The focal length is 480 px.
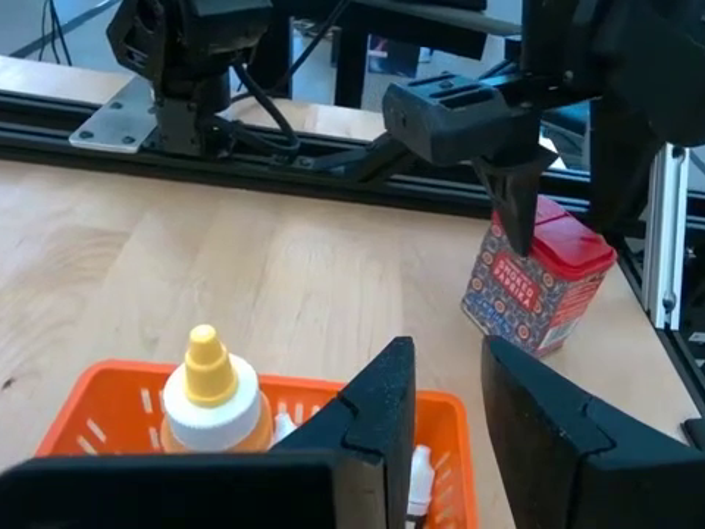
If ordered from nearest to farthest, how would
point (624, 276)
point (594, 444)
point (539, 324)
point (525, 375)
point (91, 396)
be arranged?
point (594, 444) < point (525, 375) < point (91, 396) < point (539, 324) < point (624, 276)

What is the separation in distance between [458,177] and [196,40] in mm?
231

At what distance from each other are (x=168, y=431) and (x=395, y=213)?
0.281 meters

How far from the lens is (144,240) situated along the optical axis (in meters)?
0.339

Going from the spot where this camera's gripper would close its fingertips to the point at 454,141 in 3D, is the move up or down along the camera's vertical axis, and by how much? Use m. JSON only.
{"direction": "up", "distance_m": 0.066}

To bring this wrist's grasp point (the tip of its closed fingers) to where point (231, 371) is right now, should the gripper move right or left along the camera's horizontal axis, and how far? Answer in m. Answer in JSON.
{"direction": "left", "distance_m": 0.056}

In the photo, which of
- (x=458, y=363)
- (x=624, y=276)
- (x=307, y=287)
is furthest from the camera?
(x=624, y=276)

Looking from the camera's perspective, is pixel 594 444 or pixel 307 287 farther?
pixel 307 287

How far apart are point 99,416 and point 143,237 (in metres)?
0.173

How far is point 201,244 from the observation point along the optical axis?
34.2cm

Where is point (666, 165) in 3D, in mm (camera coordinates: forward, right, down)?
(336, 237, -75)

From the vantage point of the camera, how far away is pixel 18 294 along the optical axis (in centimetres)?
29.3

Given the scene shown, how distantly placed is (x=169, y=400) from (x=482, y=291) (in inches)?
7.90

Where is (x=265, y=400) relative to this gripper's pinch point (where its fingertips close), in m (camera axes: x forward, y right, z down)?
(0.051, -0.049, 0.024)

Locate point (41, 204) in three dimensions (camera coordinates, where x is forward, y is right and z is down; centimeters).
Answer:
(35.5, -21.6, -4.2)

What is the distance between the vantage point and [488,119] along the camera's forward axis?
7.01 inches

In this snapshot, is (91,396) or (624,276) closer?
(91,396)

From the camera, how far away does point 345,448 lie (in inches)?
2.34

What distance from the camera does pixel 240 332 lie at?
0.289 meters

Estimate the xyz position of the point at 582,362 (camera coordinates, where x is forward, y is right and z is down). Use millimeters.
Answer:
(294, 149, 64)

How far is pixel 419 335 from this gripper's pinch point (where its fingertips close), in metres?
0.195

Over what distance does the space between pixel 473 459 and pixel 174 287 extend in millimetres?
206

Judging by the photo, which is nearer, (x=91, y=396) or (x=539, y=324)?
(x=91, y=396)

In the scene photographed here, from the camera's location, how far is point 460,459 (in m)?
0.180

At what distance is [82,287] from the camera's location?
30.2 cm

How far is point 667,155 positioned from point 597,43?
212 mm

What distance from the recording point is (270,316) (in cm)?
30.0
